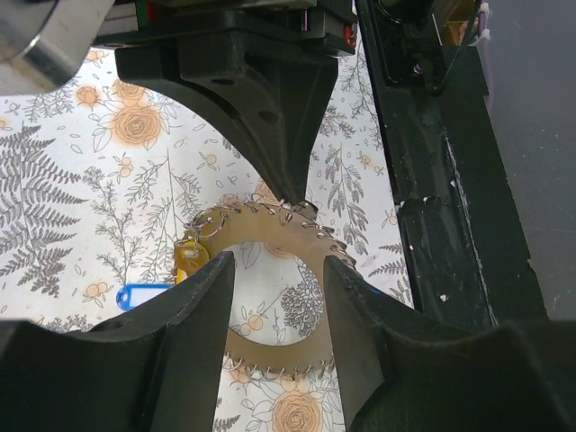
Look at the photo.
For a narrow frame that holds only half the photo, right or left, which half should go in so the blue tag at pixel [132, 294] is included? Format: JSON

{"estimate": "left"}

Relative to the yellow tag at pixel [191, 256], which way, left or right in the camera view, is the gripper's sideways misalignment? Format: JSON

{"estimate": "right"}

